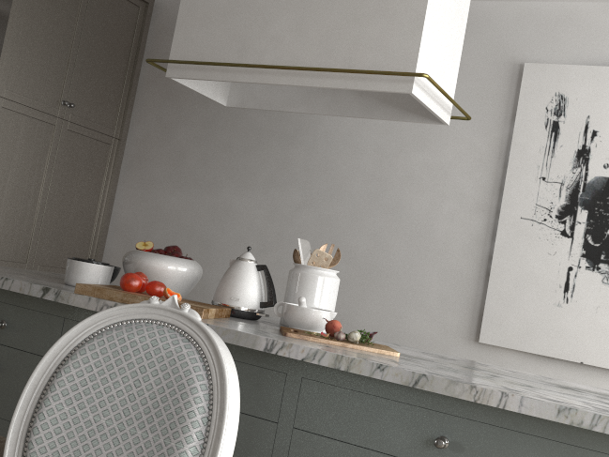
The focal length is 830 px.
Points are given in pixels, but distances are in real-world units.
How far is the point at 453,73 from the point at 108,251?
8.92 ft

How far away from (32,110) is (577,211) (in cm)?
271

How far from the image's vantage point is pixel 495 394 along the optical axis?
74.2 inches

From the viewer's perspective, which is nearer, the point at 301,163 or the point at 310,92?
the point at 310,92

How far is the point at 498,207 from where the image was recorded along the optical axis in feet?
12.8

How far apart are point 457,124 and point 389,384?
2.21 meters

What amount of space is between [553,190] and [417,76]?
5.28 feet

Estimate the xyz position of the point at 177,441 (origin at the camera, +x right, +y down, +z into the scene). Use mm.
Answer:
(-166, 278, 1093)

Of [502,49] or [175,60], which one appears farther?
[502,49]

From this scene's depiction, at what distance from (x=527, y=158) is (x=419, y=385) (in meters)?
2.14

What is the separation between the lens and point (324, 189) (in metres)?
4.30

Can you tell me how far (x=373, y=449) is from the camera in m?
2.08

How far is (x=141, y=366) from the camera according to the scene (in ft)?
3.85

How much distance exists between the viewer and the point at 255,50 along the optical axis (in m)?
2.71

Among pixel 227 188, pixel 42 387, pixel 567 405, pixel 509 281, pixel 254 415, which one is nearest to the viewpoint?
pixel 42 387

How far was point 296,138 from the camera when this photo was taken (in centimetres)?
441

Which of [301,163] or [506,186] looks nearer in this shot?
[506,186]

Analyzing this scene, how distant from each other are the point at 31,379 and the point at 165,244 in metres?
3.48

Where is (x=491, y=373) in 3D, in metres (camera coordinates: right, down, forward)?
(0.52, 0.40, 2.34)

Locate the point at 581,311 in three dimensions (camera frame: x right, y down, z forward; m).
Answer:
(1.20, 0.36, 3.66)

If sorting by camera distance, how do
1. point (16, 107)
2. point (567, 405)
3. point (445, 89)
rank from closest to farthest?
1. point (567, 405)
2. point (445, 89)
3. point (16, 107)

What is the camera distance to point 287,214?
14.3 feet

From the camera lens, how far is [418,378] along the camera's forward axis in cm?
197
